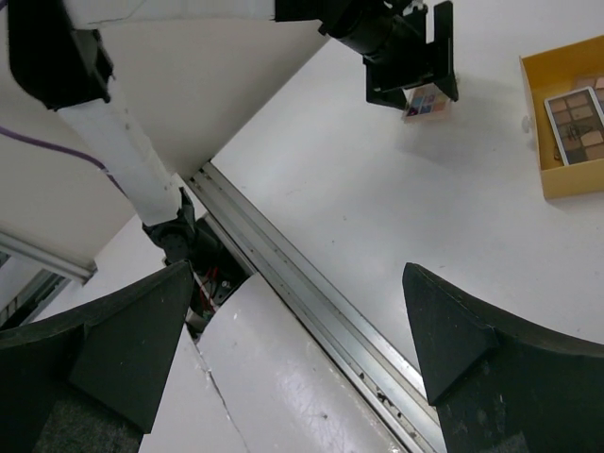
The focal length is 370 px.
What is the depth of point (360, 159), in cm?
59.8
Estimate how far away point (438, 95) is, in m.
0.582
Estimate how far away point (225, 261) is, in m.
0.618
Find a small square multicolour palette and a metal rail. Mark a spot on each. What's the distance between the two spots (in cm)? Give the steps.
Small square multicolour palette: at (576, 113), depth ≈ 43.5 cm
Metal rail: at (380, 373), depth ≈ 42.3 cm
Gap in the image plane ≈ 38.3 cm
Depth gap = 43.5 - 42.3 = 1.2 cm
Total distance = sqrt(gap in the image plane^2 + depth gap^2) = sqrt(38.3^2 + 1.2^2) = 38.3 cm
